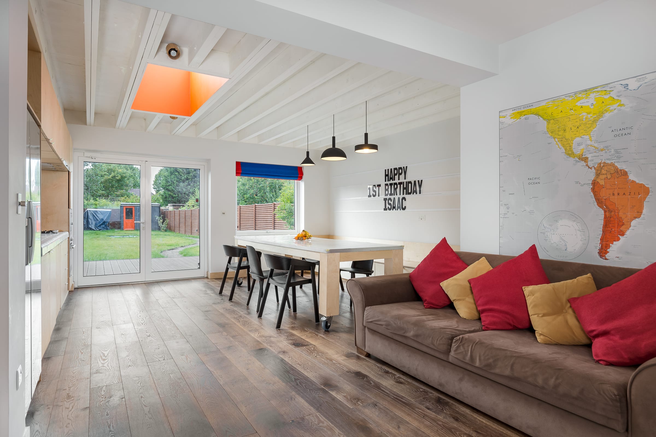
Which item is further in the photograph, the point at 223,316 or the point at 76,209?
the point at 76,209

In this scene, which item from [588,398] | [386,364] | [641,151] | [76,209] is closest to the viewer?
[588,398]

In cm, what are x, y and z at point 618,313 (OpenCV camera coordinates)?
(139, 46, 184)

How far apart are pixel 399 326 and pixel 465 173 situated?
1.59 metres

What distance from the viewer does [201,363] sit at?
283 centimetres

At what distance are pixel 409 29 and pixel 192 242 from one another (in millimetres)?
5176

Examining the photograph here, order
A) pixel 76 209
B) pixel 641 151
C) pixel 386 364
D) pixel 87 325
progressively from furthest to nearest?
pixel 76 209
pixel 87 325
pixel 386 364
pixel 641 151

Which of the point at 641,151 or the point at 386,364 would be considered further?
the point at 386,364

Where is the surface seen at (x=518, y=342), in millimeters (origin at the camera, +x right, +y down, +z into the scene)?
(1007, 657, 2020)

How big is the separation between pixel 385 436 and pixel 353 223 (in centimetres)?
523

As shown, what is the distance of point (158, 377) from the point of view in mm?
2600

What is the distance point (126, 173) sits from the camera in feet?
19.7

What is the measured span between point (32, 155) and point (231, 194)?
178 inches

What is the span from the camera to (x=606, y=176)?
2.46 meters

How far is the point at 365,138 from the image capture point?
4578mm

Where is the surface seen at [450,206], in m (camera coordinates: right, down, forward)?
(1.62, -0.16, 5.07)

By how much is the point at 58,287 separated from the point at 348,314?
2.95m

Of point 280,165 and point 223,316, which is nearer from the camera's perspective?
point 223,316

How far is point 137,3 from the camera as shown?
2.08m

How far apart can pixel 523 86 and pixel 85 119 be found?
560 cm

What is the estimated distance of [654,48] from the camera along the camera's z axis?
89.0 inches

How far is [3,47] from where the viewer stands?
4.97 ft

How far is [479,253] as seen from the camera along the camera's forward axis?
306 cm
